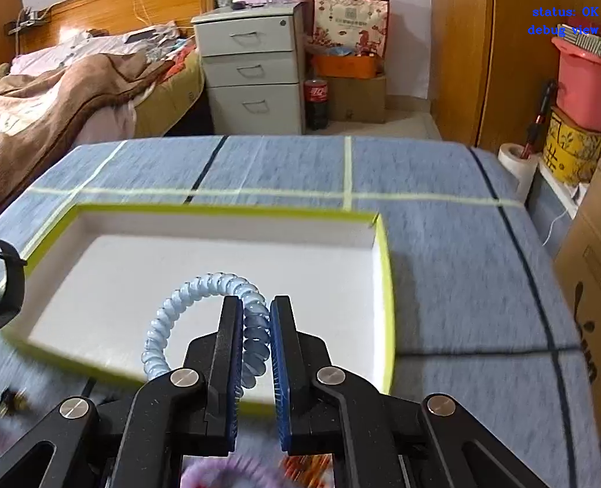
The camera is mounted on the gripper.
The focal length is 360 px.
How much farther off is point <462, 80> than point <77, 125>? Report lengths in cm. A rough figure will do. Roughly 36 centimeters.
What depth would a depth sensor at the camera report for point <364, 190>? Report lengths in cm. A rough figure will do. Roughly 34 centimeters.
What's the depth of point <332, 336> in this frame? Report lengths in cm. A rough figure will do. Its depth is about 22 centimeters.
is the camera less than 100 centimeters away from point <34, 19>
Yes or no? No.
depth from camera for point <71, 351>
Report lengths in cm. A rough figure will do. It's roughly 21 centimeters from the lens.
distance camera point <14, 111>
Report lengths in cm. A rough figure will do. About 91 centimeters.
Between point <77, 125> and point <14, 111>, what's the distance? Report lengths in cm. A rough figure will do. Around 59 centimeters, point to point.
